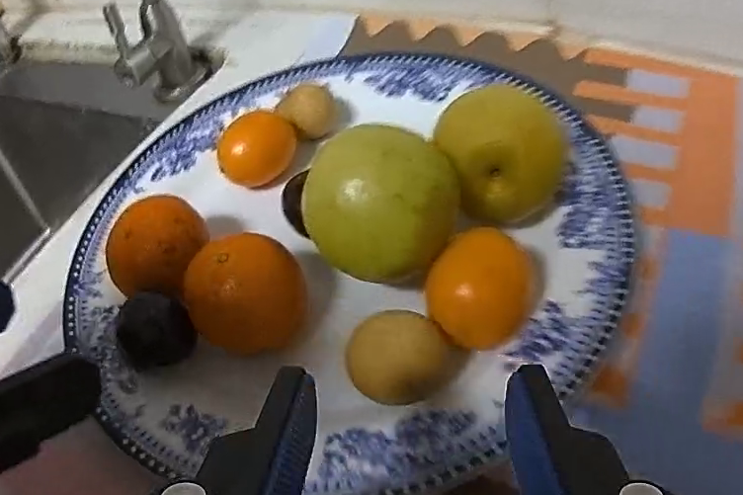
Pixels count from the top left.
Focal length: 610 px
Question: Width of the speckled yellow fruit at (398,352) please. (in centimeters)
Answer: 3 cm

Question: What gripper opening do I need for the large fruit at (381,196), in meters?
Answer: 0.05 m

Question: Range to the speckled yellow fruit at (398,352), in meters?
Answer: 0.17 m

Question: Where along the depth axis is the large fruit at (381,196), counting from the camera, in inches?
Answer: 7 in

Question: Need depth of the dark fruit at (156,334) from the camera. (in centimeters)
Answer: 18 cm

